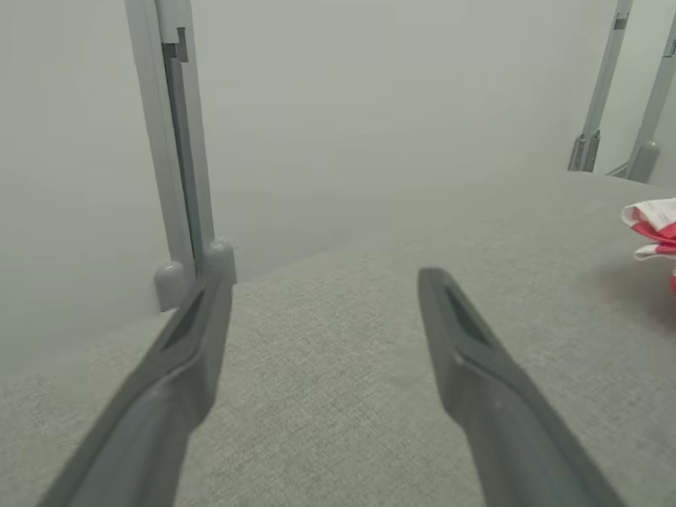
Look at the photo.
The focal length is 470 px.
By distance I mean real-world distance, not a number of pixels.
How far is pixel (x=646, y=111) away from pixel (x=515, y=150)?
12.2 inches
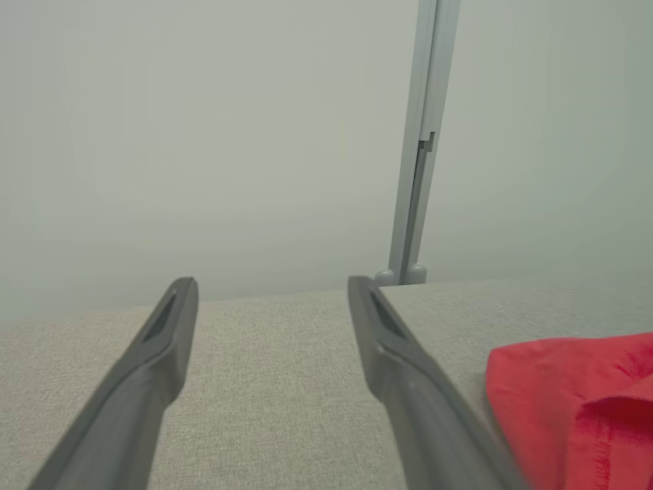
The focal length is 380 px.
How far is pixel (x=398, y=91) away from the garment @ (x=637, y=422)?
22.8 inches
